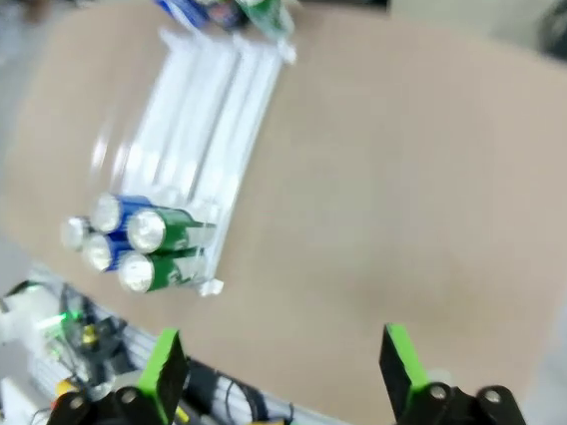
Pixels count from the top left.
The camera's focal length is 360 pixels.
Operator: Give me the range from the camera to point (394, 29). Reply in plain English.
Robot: Around 46.6 centimeters.
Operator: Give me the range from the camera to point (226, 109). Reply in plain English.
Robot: Around 53.1 centimeters.
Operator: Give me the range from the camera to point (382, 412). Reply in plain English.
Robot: Around 44.4 centimeters.
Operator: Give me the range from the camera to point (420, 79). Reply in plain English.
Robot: Around 45.2 centimeters.
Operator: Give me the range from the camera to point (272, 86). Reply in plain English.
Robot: Around 51.5 centimeters.
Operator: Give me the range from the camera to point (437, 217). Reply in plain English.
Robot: Around 43.8 centimeters.
